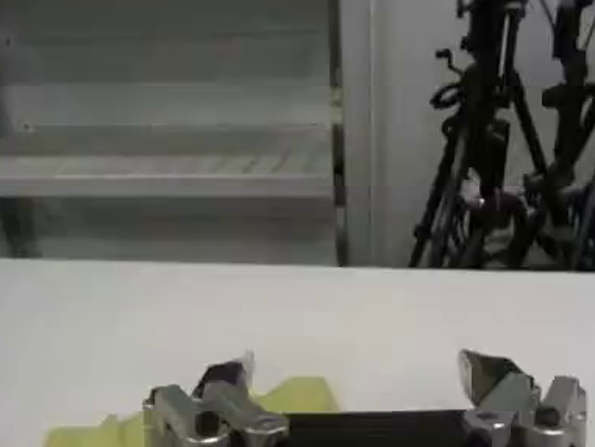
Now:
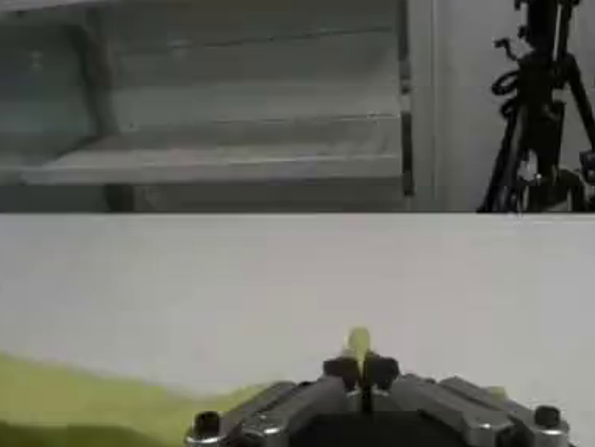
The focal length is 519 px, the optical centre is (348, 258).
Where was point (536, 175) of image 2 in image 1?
[478, 199]
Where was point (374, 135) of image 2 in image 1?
[302, 147]
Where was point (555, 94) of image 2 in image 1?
[499, 113]
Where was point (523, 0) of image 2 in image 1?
[466, 9]
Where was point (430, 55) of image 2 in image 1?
[366, 62]
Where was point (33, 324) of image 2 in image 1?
out of view
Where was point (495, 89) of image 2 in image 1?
[435, 102]
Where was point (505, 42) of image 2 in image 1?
[446, 54]
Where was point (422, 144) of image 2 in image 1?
[357, 157]
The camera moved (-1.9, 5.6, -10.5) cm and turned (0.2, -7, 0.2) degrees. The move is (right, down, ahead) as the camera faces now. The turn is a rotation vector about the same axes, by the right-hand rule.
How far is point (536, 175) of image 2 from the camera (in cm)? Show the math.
Match in image 1: (478, 199)
Lens distortion: small
Without the rotation = (478, 199) rotated by (-0.2, 7, -0.2) degrees = (548, 198)
Disparity in y = 198 - 175 = 23 px
Pixels from centre = 198 - 258 = -60 px
Depth = (focal length * move down - pixels from centre * move ahead) / disparity = (519 * 5.6 - (-60) * (-10.5)) / 23 = (2906.4 - 630) / 23 = 2276.4 / 23 = 99.0 cm
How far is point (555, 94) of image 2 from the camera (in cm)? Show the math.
Match in image 1: (499, 113)
Lens distortion: small
Without the rotation = (499, 113) rotated by (-0.2, 7, -0.2) degrees = (570, 108)
Disparity in x = 570 - 555 = 15 px
Pixels from centre = 570 - 348 = 222 px
Depth = (focal length * move right - pixels from centre * move ahead) / disparity = (519 * (-1.9) - 222 * (-10.5)) / 15 = (-986.1 - (-2331)) / 15 = 1344.9 / 15 = 89.7 cm
